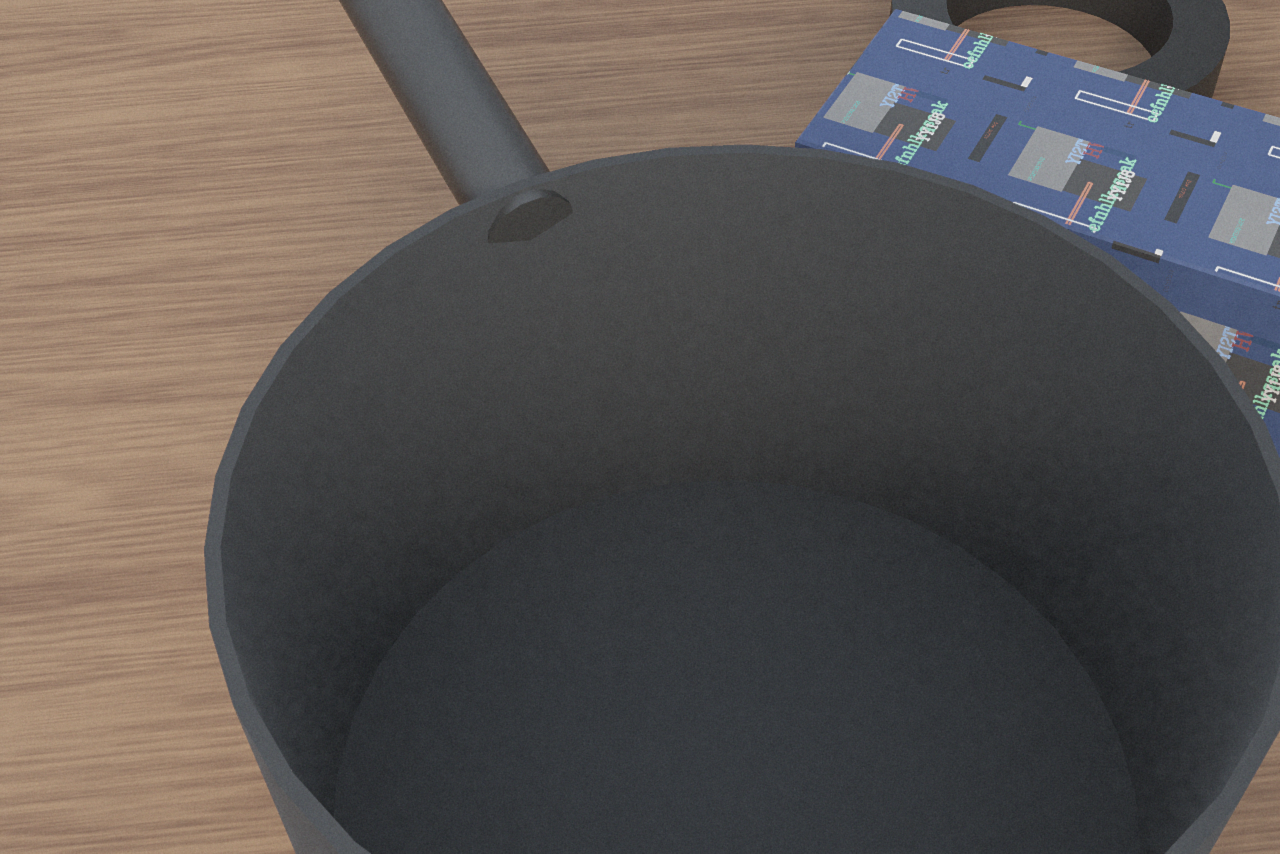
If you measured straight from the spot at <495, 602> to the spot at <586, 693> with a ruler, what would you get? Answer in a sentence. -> As the crow flies, the spot at <495, 602> to the spot at <586, 693> is 37 millimetres.
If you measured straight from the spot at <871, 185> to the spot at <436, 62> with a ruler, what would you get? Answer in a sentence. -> As the crow flies, the spot at <871, 185> to the spot at <436, 62> is 105 millimetres.
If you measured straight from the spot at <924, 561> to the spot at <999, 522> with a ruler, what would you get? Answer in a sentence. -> As the crow flies, the spot at <924, 561> to the spot at <999, 522> is 25 millimetres.
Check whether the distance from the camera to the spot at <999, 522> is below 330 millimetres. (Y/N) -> N
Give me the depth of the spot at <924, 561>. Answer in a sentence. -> From where the picture was taken, the spot at <924, 561> is about 433 millimetres away.
